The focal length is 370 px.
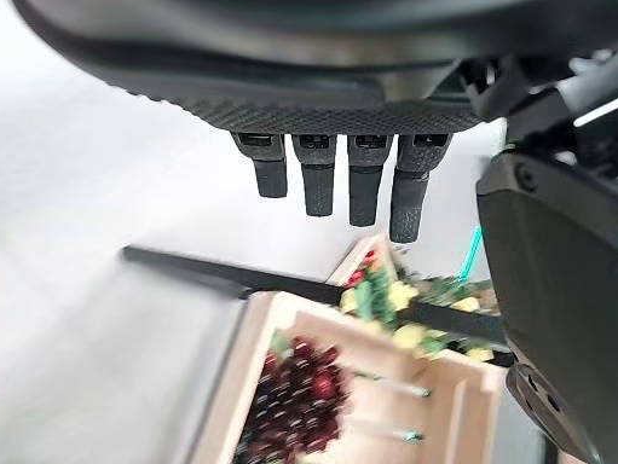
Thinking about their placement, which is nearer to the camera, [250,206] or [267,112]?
[267,112]

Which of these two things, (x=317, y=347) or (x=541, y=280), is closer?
(x=541, y=280)

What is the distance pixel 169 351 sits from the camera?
75.1cm

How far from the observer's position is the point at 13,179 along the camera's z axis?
0.536m

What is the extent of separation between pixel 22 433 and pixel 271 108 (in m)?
0.716

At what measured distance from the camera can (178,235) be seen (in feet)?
2.450

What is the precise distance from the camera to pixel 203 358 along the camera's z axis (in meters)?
0.823

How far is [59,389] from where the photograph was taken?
1.964 feet

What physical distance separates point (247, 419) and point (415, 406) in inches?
10.90

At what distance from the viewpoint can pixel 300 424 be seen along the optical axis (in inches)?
16.35

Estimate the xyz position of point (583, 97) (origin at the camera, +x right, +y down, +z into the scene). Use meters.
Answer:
(0.038, -0.019, 0.049)

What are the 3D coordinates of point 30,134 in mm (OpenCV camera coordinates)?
(-387, -136, 545)

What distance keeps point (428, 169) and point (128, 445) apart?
2.631ft

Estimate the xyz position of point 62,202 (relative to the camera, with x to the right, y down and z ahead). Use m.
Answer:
(-0.370, -0.044, 0.583)

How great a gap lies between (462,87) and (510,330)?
0.059 m

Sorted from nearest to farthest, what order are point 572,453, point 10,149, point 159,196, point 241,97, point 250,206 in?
point 241,97 < point 572,453 < point 10,149 < point 159,196 < point 250,206

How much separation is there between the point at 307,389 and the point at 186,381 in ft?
1.518

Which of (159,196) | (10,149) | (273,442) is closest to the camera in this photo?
(273,442)

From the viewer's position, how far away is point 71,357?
608 mm

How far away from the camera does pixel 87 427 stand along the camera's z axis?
0.637 metres

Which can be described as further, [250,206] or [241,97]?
[250,206]

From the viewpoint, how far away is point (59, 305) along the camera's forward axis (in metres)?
0.590

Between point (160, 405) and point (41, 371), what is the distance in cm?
24.3
